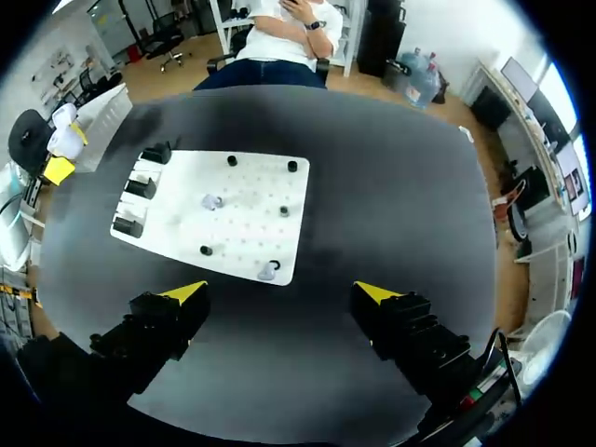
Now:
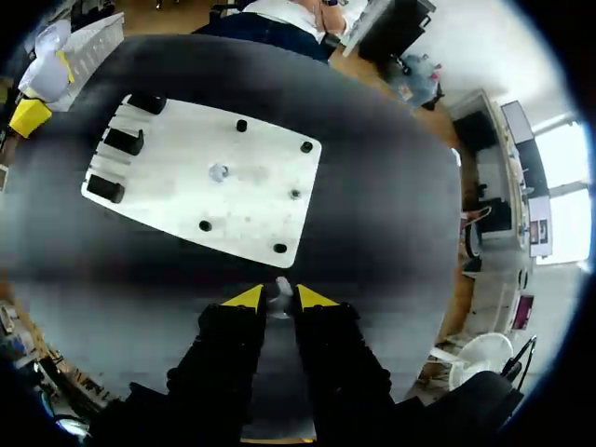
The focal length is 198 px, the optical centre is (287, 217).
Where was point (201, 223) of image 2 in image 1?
[201, 249]
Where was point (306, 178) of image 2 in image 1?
[296, 195]
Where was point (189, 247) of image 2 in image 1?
[195, 271]
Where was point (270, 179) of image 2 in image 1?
[261, 201]
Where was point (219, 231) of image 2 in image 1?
[218, 254]
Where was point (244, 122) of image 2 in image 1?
[233, 157]
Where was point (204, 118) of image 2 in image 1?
[201, 161]
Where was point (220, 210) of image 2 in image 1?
[220, 237]
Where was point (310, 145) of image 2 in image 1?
[295, 164]
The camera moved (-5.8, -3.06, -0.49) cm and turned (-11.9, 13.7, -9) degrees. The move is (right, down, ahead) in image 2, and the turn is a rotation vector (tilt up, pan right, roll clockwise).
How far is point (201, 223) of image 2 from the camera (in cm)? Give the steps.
In image 1: (201, 249)
Lens distortion: too large to triangulate
Depth: about 18.3 cm
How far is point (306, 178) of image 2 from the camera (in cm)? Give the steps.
In image 1: (296, 195)
Lens distortion: small
Without the rotation = (296, 195) rotated by (11.9, -13.7, 9) degrees = (254, 149)
Parallax in x = 254 - 306 = -52 px
Pixels from centre = 254 - 287 = -33 px
Depth = (focal length * move right - pixels from centre * move ahead) / parallax = (198 * (-5.8) - (-33) * (-0.49)) / (-52) = (-1148.4 - 16.17) / (-52) = -1164.57 / (-52) = 22.4 cm
